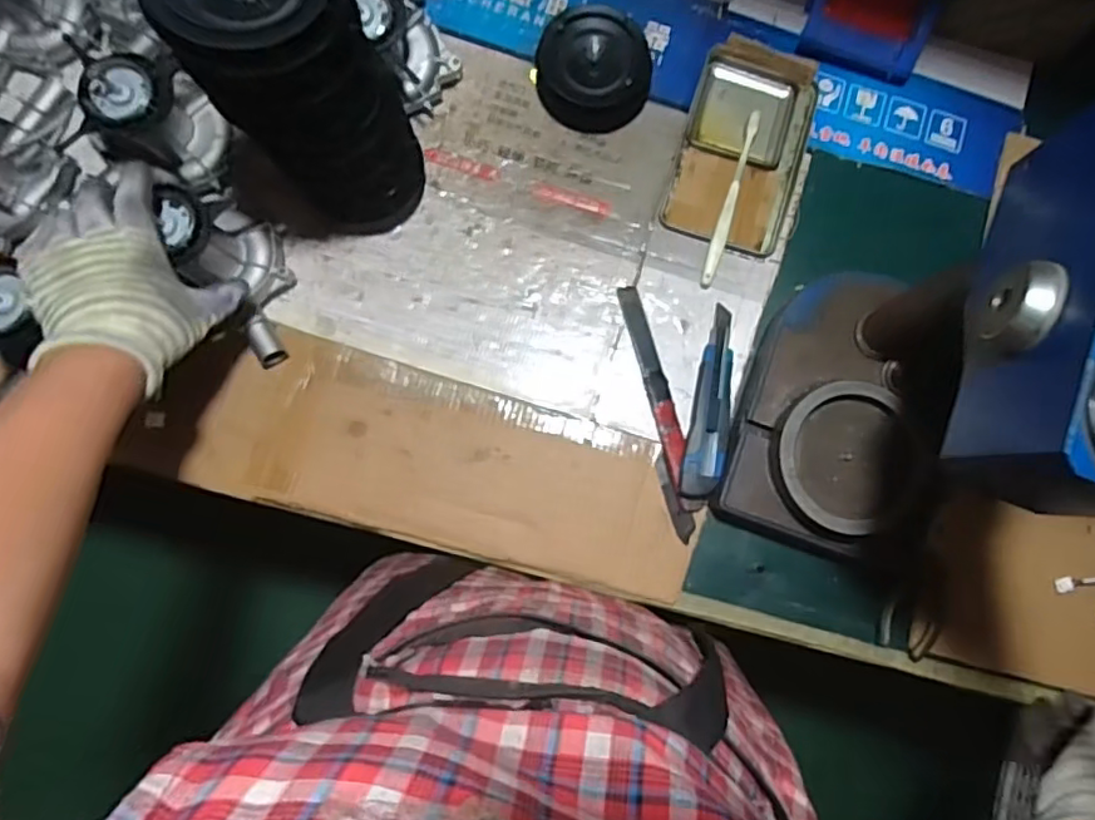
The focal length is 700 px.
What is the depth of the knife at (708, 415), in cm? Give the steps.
Opposite edges: (725, 307), (698, 502)
Actual size across the line of sight ≈ 18.0 cm
Apparent size = √((725 − 698)² + (502 − 307)²) = 197 px
Distance = focal length × actual size ÷ apparent size = 700 × 18.0 ÷ 197 = 64.0 cm
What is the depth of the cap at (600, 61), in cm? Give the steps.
Opposite edges: (593, 5), (593, 134)
Actual size across the line of sight ≈ 12.2 cm
Apparent size = 134 − 5 = 129 px
Distance = focal length × actual size ÷ apparent size = 700 × 12.2 ÷ 129 = 66.2 cm
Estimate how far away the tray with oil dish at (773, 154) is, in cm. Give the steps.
Opposite edges: (765, 45), (707, 240)
Actual size across the line of sight ≈ 19.9 cm
Apparent size = √((765 − 707)² + (240 − 45)²) = 203 px
Distance = focal length × actual size ÷ apparent size = 700 × 19.9 ÷ 203 = 68.6 cm
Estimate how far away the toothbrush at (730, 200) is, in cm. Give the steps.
Opposite edges: (759, 111), (703, 287)
Actual size across the line of sight ≈ 17.5 cm
Apparent size = √((759 − 703)² + (287 − 111)²) = 185 px
Distance = focal length × actual size ÷ apparent size = 700 × 17.5 ÷ 185 = 66.2 cm
